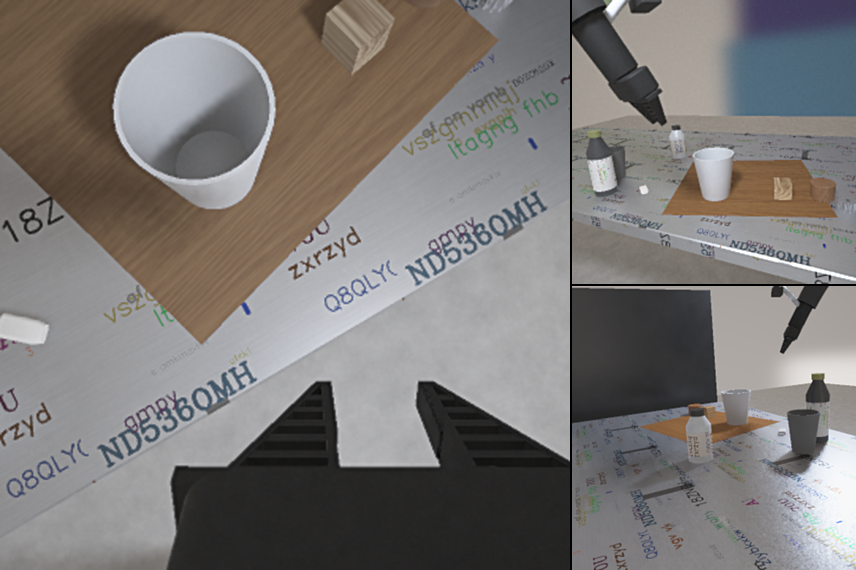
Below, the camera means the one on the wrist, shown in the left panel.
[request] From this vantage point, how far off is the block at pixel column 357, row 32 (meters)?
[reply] Approximately 0.35 m
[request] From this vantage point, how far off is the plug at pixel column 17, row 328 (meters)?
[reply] Approximately 0.35 m
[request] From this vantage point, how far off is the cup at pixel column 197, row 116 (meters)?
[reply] Approximately 0.35 m
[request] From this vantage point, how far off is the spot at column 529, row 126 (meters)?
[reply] Approximately 0.39 m
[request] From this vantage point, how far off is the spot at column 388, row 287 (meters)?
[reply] Approximately 0.37 m
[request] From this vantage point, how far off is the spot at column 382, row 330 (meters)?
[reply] Approximately 1.00 m
